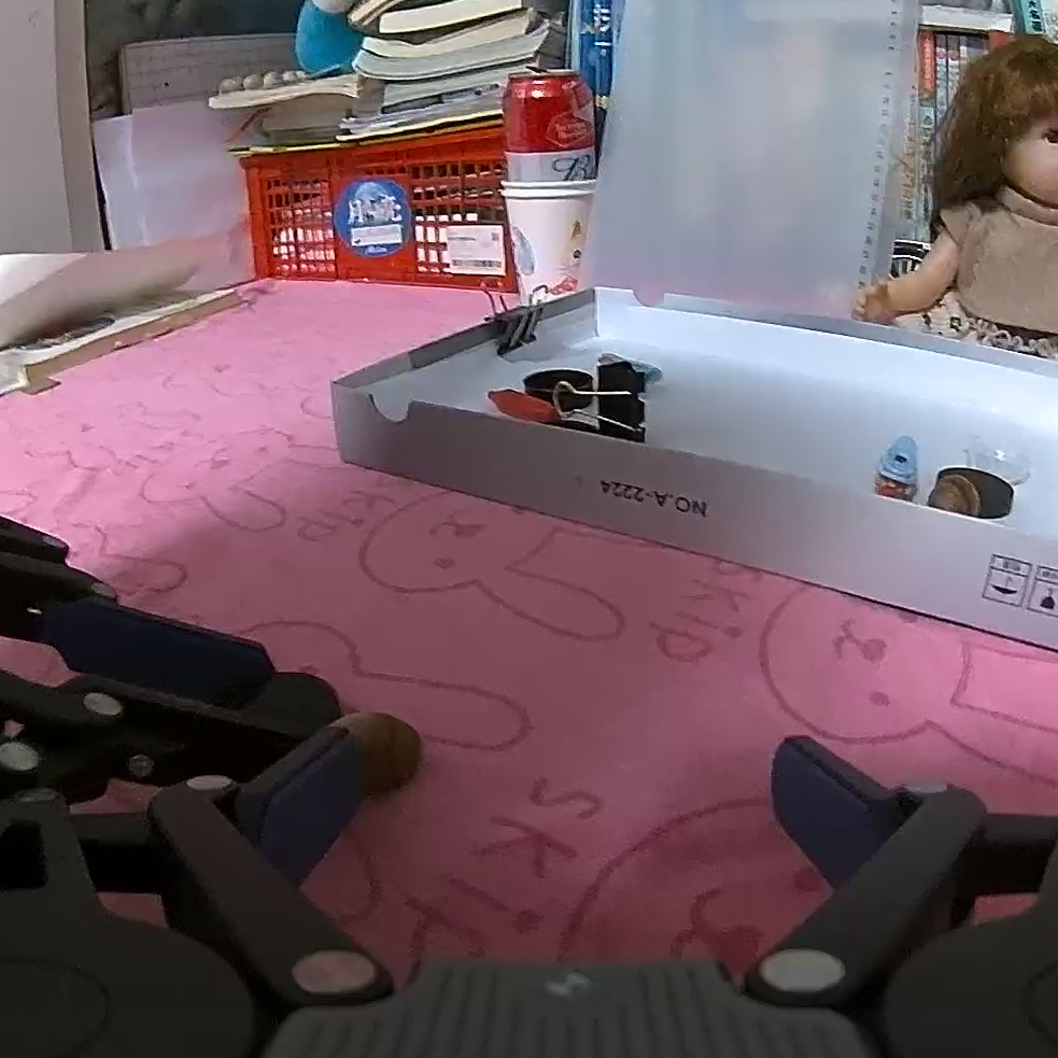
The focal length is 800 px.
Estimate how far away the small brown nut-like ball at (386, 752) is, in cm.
17.2
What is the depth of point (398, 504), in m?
0.29
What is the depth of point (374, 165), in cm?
66.4
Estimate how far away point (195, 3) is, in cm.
64.3
